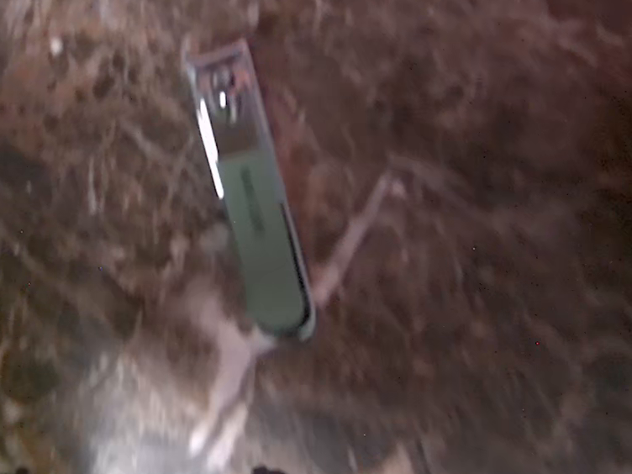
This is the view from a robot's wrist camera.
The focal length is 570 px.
[request] I want to know how far the spot at pixel (129, 258) is from the camera. [metres] Leave out the unit.
[reply] 0.120
[request] What distance is the spot at pixel (566, 270) from the camera at? [metres] Leave out the unit.
[reply] 0.132
[request] Give me the depth of the spot at pixel (300, 191). [metres] Leave out the unit.
[reply] 0.123
[request] How far does the spot at pixel (392, 31) lie from the point of view of this shot? [metres] Leave out the unit.
[reply] 0.120
[request] please estimate depth for the spot at pixel (587, 93)
[metres] Leave out the unit.
[reply] 0.127
[request] Report the depth value at the spot at pixel (346, 393). [metres] Leave out the unit.
[reply] 0.131
[request] Less than 0.06 m from the camera: is that where the spot at pixel (110, 260) is? (Y/N)
[reply] N
[request] Measure the straight-line distance from the spot at pixel (300, 191) to the spot at pixel (346, 393). [metres] Leave out the unit.
[reply] 0.041
